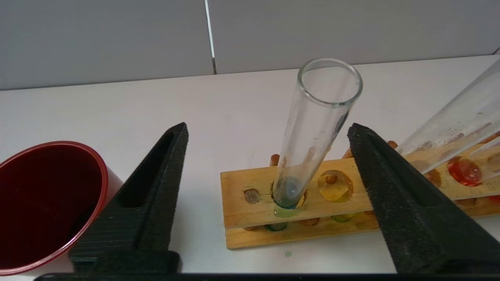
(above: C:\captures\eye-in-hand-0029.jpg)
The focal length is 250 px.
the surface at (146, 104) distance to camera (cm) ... 31
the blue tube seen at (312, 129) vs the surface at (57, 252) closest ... blue tube seen at (312, 129)
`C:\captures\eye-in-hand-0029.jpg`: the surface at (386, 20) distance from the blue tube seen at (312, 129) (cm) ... 29
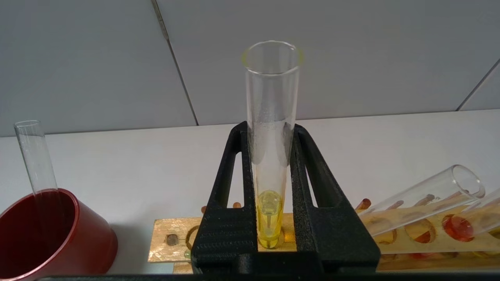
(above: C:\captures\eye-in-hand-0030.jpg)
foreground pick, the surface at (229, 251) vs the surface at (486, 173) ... surface at (229, 251)
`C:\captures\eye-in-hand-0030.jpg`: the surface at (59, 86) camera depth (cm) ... 34
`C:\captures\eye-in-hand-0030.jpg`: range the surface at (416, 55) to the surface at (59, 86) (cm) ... 47
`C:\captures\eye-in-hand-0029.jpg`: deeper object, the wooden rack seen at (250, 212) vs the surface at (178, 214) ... surface at (178, 214)
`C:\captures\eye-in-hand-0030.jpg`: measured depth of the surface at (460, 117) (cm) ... 38
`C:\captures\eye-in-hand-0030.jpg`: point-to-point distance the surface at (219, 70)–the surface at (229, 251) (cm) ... 28
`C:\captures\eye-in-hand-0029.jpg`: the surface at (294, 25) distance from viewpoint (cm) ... 29
